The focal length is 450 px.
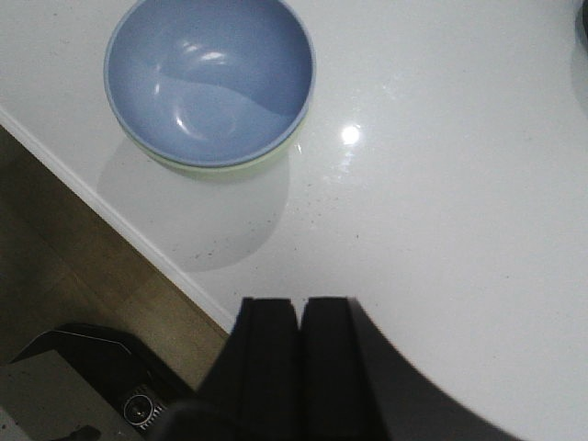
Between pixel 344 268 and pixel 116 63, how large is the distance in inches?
8.10

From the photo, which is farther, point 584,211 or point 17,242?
point 17,242

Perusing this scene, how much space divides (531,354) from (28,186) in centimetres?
113.0

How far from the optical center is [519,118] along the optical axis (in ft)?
1.251

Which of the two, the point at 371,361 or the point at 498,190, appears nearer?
the point at 371,361

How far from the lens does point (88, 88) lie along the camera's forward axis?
36.7cm

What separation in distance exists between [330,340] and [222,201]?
25.0 centimetres

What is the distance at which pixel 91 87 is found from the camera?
0.368m

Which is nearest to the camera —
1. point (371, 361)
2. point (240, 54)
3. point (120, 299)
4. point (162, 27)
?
point (371, 361)

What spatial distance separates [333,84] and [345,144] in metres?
0.059

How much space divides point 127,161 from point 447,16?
0.313 meters

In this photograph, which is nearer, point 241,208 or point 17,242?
point 241,208

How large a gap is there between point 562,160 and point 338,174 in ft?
0.600

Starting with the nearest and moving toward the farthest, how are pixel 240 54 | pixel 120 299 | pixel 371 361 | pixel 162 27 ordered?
1. pixel 371 361
2. pixel 162 27
3. pixel 240 54
4. pixel 120 299

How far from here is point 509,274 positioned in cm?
32.9

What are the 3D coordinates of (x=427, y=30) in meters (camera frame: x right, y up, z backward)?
(0.124, 0.162, -0.413)

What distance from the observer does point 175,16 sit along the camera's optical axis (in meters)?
0.320

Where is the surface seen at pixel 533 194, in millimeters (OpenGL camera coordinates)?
(188, 12, -355)

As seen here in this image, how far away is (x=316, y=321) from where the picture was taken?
0.339 feet

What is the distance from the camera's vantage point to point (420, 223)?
0.340m

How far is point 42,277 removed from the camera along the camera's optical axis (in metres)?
1.019

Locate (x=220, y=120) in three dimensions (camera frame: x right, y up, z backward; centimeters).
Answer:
(-5.4, 6.8, -34.7)

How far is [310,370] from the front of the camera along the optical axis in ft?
0.291
